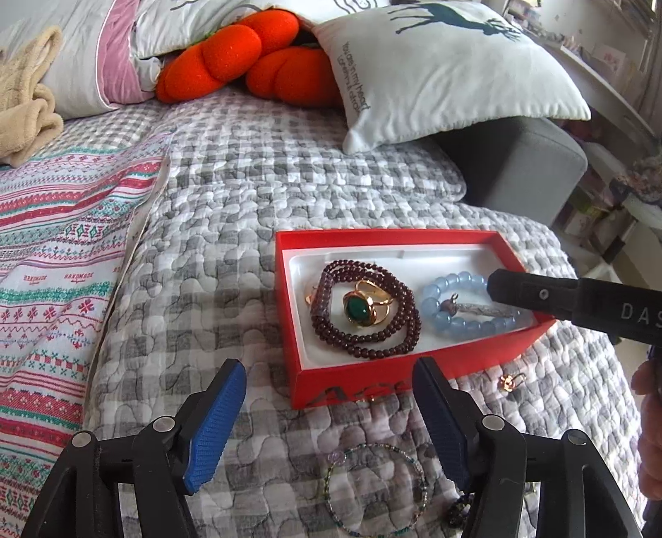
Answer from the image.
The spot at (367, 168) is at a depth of 0.394 metres.
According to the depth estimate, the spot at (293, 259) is 0.187 metres from the camera.
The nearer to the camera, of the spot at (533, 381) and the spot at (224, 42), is the spot at (533, 381).
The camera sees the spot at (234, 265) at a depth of 0.231 metres.
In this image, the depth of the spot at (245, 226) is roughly 0.260 metres.
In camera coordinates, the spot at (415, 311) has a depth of 0.183 metres.
